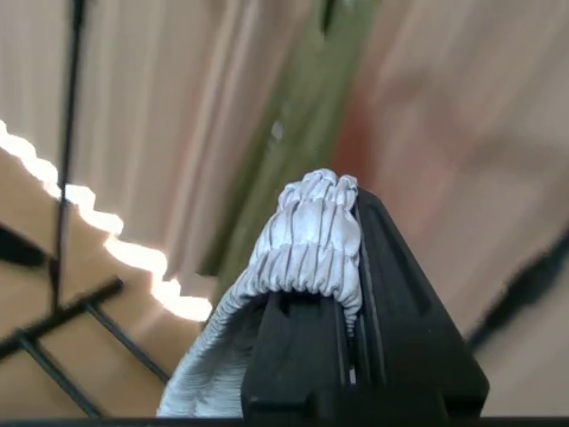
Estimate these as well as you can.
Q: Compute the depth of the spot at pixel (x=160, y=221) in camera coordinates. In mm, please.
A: 956mm
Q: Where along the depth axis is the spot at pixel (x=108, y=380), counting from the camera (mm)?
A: 840mm
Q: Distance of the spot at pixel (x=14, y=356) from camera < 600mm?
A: Nope
